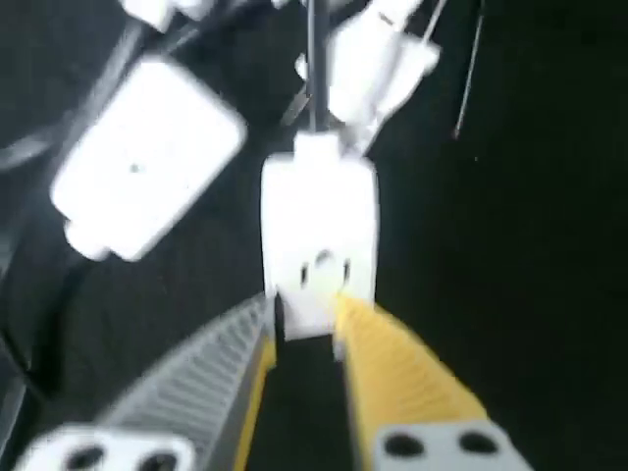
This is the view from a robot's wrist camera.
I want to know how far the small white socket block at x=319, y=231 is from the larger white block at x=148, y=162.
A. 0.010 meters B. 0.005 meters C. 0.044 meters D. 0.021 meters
C
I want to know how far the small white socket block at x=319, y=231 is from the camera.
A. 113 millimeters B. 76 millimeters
A
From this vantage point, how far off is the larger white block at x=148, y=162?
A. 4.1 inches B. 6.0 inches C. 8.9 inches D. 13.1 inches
A
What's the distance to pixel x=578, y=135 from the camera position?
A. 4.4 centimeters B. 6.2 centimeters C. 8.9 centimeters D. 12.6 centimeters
D
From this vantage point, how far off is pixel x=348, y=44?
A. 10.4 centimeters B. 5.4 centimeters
A
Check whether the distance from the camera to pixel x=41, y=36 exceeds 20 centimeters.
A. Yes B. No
B
